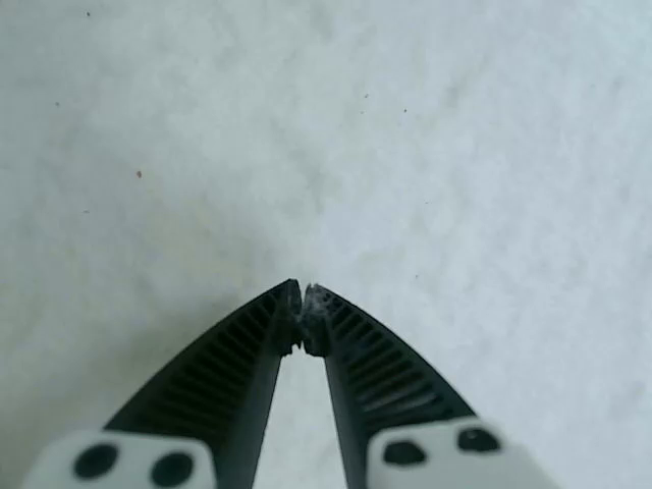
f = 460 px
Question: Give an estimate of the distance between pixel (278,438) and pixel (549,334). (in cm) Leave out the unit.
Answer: 10.8

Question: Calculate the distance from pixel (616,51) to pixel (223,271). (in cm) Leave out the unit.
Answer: 18.8

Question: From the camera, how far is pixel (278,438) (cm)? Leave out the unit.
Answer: 15.8

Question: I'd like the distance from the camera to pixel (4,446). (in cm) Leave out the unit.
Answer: 13.9

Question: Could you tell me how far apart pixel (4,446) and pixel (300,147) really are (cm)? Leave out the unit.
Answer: 13.4

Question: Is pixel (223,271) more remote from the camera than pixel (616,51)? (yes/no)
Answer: No.

